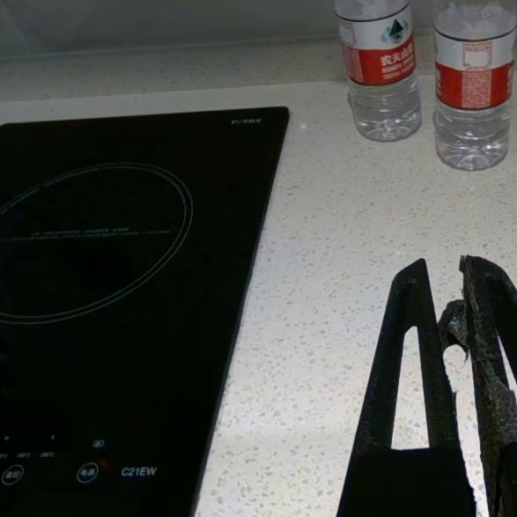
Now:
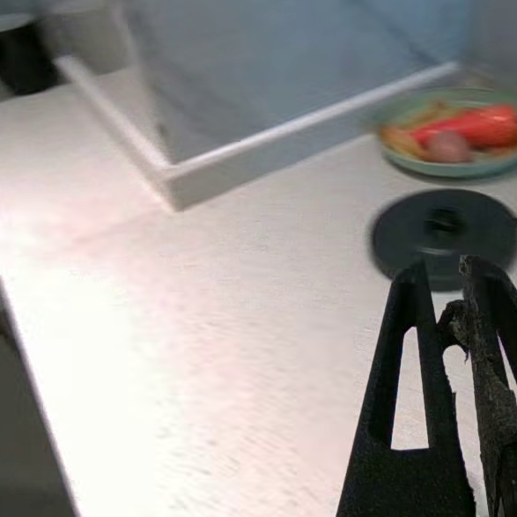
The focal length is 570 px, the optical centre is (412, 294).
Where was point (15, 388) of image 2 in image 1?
out of view
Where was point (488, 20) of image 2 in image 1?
out of view
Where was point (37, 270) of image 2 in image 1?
out of view
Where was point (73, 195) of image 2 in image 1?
out of view
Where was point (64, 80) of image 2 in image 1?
out of view
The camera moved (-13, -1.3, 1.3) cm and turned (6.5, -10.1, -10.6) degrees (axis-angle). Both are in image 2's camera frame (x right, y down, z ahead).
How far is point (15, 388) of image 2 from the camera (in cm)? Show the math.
Match in image 1: out of view, so can't triangulate
Depth ≈ 62.4 cm
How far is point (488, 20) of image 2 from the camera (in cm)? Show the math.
Match in image 1: out of view, so can't triangulate
Depth ≈ 69.3 cm
